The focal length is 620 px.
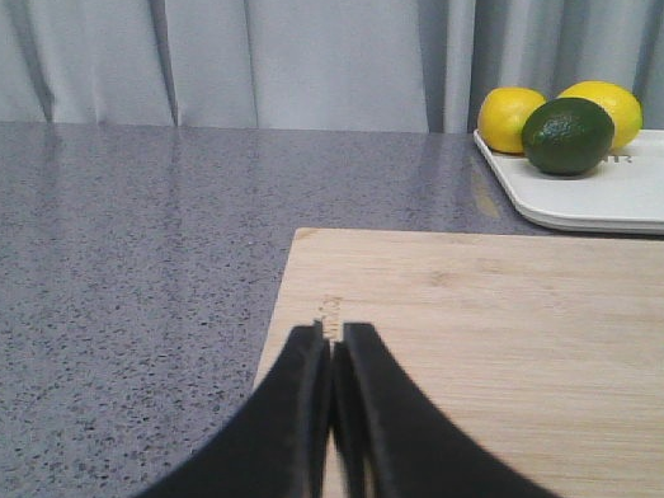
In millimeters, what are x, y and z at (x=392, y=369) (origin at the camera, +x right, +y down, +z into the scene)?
(10, 19, 102)

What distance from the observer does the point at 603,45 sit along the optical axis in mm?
661

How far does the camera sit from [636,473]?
204 millimetres

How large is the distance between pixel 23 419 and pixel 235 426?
196 millimetres

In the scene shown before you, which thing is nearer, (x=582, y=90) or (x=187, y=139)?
(x=582, y=90)

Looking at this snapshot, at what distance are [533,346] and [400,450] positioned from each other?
0.208 meters

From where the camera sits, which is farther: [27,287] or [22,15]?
[22,15]

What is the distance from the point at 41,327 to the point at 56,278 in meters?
0.053

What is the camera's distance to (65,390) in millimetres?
259

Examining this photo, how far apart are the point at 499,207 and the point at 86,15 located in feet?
1.501

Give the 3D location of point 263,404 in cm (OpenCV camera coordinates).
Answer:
(-1.0, 2.2, 8.9)

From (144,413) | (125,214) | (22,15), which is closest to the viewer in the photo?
(144,413)

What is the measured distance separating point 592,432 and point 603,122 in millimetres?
356

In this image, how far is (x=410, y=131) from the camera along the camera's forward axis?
689mm

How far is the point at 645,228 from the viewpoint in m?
0.416

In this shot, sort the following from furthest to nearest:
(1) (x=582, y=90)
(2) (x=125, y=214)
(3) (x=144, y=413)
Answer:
(1) (x=582, y=90), (2) (x=125, y=214), (3) (x=144, y=413)

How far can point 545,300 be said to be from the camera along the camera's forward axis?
305mm

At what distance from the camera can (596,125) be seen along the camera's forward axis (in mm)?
502

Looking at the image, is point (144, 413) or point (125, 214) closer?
point (144, 413)

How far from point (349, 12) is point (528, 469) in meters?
0.534

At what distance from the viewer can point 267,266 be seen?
369mm

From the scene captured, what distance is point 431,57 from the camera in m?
0.663

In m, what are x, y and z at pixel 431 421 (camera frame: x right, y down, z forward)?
(0.013, 0.023, 0.083)
